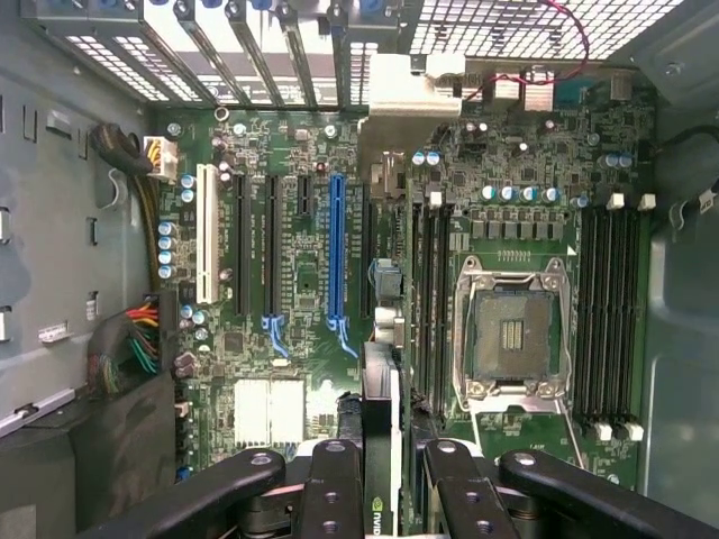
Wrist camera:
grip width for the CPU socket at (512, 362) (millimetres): 75
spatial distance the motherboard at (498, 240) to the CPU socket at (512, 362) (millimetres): 80
